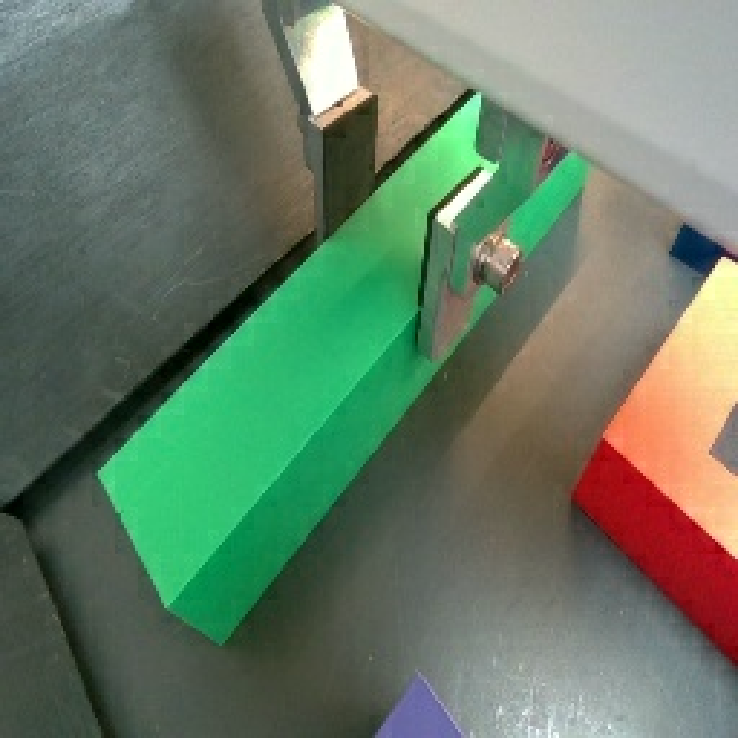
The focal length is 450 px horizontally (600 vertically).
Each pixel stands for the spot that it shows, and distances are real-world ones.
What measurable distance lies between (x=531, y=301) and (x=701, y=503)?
83mm

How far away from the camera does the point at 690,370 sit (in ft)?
0.401

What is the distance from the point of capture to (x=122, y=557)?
0.477 feet

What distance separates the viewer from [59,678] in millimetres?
119

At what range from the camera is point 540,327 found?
6.69 inches

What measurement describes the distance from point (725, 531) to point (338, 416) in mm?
94

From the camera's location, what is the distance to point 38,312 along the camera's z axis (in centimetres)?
15.2

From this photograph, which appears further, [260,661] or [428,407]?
[428,407]

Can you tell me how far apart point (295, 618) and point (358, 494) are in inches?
1.36

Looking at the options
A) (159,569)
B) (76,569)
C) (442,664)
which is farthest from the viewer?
(76,569)

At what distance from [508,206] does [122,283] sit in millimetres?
133

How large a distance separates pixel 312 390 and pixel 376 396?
22mm

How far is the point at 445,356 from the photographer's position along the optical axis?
16.6 cm

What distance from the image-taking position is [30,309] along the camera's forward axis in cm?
15.1

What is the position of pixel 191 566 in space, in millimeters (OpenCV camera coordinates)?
(-38, 33, 103)

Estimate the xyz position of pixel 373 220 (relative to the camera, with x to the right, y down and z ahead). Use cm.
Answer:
(0.5, -4.1, 16.3)

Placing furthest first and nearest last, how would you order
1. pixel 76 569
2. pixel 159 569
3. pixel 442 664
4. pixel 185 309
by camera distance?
pixel 185 309, pixel 76 569, pixel 442 664, pixel 159 569

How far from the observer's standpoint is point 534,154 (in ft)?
0.347

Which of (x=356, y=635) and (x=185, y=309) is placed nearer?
(x=356, y=635)

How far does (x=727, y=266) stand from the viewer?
5.37 inches

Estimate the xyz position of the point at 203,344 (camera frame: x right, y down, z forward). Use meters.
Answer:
(-0.062, -0.008, 0.179)

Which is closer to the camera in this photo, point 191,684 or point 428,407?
point 191,684

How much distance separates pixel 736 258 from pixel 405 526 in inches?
5.82
